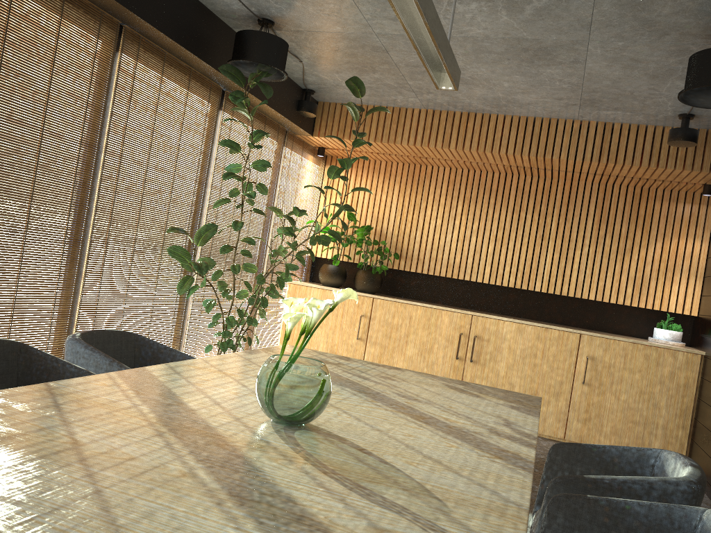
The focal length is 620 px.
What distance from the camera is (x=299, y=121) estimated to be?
708 cm

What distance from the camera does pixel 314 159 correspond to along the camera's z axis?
326 inches

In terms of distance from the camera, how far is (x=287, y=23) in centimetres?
517

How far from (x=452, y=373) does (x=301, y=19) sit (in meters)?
4.33

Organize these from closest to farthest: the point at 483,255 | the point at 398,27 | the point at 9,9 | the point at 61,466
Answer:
the point at 61,466 < the point at 9,9 < the point at 398,27 < the point at 483,255

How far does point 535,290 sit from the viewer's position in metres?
7.67

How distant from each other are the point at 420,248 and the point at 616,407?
3108 mm

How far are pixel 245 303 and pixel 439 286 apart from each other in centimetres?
268

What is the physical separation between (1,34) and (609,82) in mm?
4621

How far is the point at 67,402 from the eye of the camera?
2.15 m

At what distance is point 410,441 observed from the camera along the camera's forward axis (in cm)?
236

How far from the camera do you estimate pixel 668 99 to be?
551 cm

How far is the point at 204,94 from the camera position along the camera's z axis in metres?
5.65

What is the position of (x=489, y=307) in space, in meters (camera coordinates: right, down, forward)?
(1.75, 0.54, 8.03)

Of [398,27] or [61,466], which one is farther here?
[398,27]

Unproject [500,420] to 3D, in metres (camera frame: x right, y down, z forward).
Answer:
(0.72, 0.76, 3.03)

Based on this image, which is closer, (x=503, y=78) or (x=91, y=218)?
(x=91, y=218)

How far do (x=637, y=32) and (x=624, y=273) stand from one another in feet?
12.3

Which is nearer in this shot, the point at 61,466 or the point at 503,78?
the point at 61,466

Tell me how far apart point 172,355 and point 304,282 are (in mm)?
4242

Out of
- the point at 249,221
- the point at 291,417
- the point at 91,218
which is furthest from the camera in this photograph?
the point at 249,221

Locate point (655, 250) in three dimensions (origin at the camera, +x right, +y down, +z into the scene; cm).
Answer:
(355, -19, 728)

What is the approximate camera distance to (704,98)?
409cm
